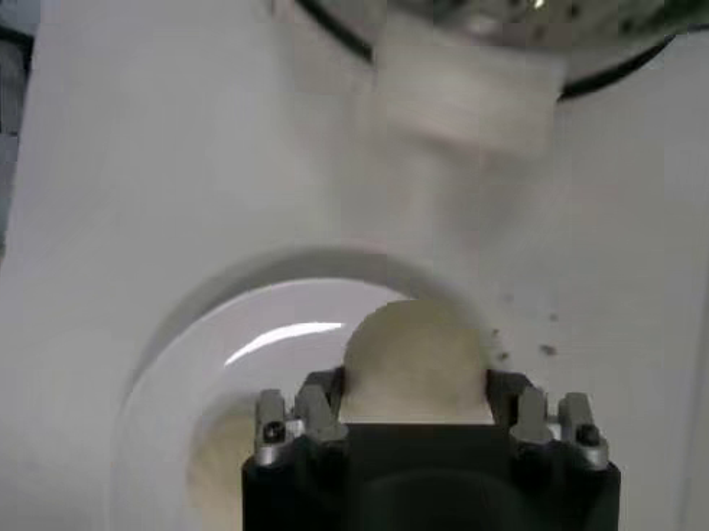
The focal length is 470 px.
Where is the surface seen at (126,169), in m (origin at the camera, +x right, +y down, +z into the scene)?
(-0.177, -0.075, 0.382)

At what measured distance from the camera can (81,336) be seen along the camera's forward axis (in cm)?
38.1

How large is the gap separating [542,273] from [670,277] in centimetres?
12.6

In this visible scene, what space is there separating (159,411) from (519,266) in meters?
0.311

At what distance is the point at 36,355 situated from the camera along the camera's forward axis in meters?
0.379

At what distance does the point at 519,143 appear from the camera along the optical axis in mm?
204

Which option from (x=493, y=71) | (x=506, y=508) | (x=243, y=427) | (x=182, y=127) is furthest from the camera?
(x=182, y=127)

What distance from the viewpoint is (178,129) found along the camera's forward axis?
0.384 meters

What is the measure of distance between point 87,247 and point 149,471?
177 millimetres

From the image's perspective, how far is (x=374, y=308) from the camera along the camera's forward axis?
371mm

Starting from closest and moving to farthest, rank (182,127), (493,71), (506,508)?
(506,508), (493,71), (182,127)

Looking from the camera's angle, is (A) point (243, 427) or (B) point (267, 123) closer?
(A) point (243, 427)

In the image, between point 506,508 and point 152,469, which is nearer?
point 506,508

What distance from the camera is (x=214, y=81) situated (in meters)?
0.385

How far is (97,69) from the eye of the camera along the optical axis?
381 mm

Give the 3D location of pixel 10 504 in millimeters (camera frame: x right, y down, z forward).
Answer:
(-259, 181, 377)

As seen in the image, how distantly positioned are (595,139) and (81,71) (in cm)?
42.6

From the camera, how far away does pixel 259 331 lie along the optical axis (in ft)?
1.216

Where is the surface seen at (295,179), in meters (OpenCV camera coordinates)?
(-0.047, -0.070, 0.390)

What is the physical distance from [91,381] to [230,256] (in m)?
0.143

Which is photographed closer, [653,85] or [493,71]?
[493,71]

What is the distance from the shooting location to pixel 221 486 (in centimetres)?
33.8

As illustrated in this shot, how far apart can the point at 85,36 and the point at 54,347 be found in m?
0.240
